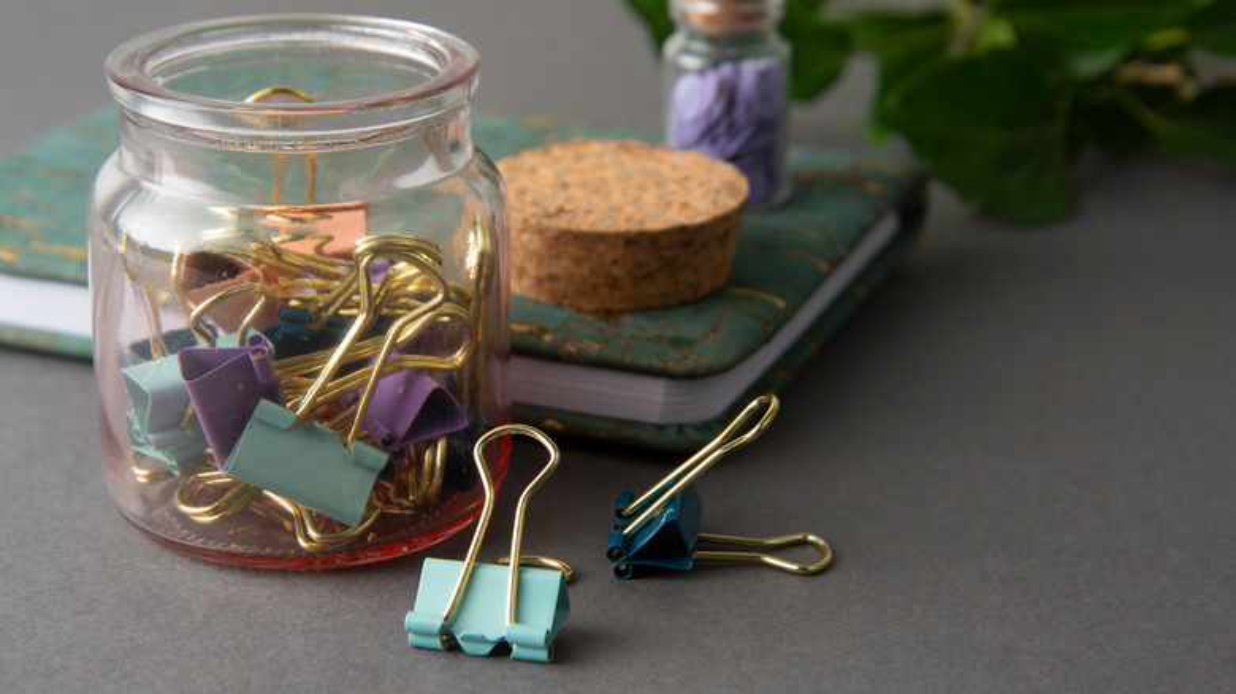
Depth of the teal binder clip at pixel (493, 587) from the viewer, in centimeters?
30.6 centimeters
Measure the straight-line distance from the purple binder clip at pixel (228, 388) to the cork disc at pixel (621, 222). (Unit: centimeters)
9.6 centimeters
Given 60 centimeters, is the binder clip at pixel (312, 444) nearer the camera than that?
yes
